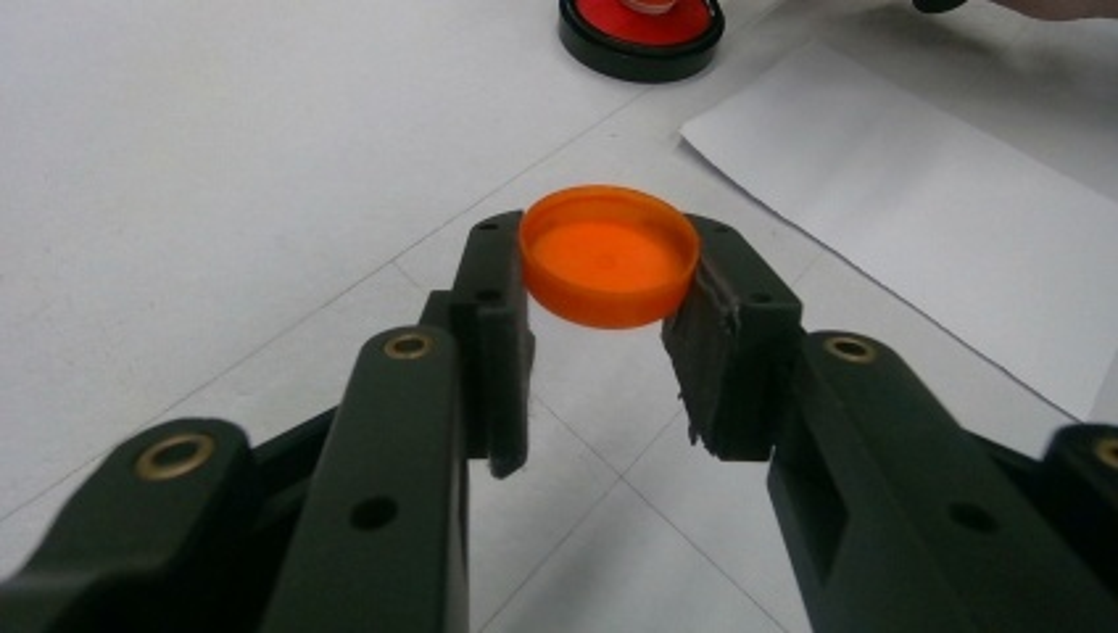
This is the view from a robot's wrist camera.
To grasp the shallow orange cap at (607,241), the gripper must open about 31 millimeters.
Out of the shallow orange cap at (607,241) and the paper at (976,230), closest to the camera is the shallow orange cap.
